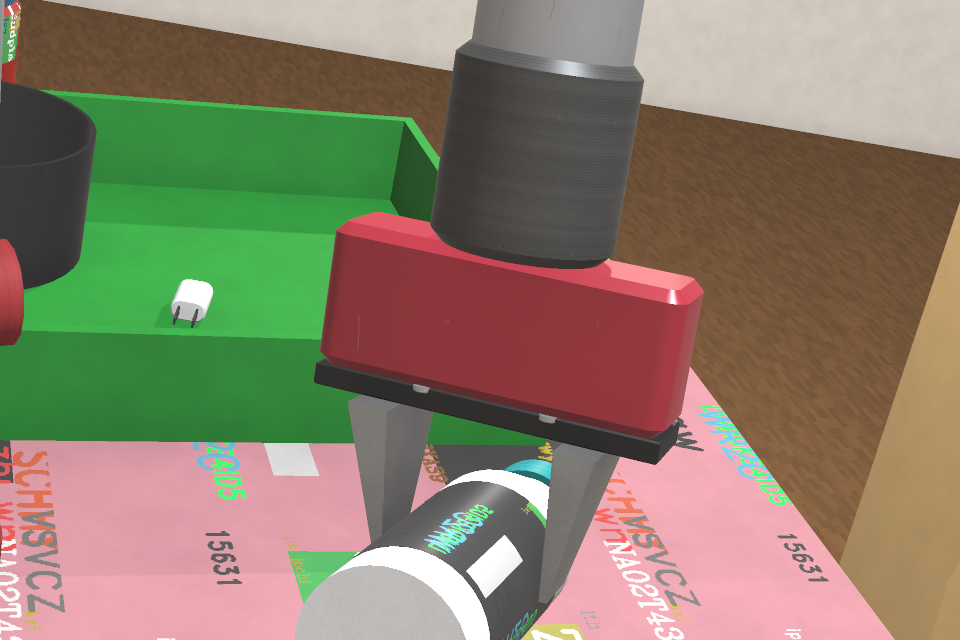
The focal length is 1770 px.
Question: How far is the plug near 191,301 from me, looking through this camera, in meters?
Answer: Approximately 1.2 metres

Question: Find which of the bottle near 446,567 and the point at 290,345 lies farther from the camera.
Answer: The point at 290,345

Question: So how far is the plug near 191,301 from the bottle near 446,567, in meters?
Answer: Approximately 0.8 metres

